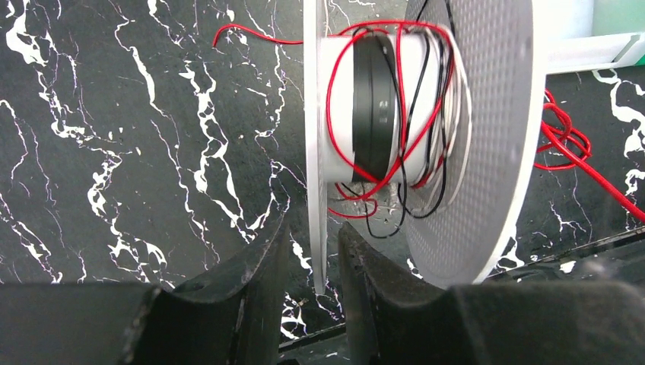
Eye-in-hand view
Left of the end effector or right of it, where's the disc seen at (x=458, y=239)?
Right, judging by the image.
